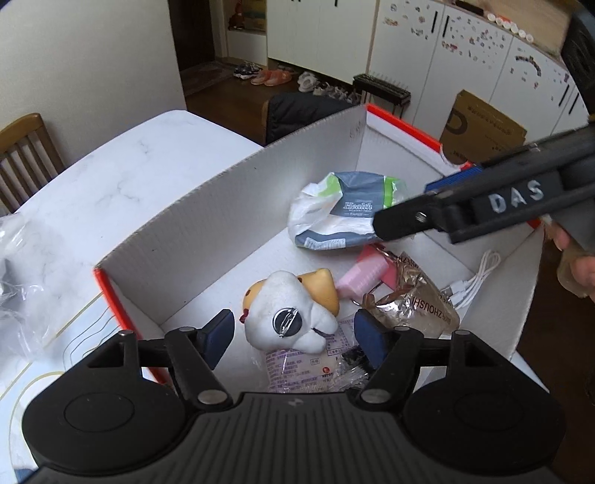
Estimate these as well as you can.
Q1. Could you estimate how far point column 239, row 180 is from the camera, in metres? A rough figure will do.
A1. That's 0.20m.

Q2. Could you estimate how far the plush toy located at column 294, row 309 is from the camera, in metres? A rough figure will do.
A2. That's 0.14m.

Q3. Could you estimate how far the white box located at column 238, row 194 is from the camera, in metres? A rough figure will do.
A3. That's 0.21m.

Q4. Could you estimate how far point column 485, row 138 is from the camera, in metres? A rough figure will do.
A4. That's 1.16m.

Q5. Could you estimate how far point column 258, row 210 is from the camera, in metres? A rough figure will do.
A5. That's 0.24m.

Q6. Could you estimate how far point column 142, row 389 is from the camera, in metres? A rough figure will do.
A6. That's 0.06m.

